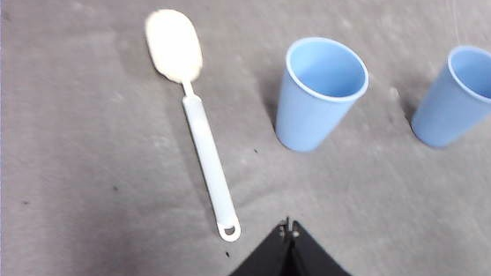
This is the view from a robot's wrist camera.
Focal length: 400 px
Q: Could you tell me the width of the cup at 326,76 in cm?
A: The span of the cup at 326,76 from edge to edge is 7.7 cm.
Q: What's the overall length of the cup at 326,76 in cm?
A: Tip to tip, the cup at 326,76 measures about 11.9 cm.
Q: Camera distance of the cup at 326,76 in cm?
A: Measured from the camera, the cup at 326,76 is 44.1 cm away.
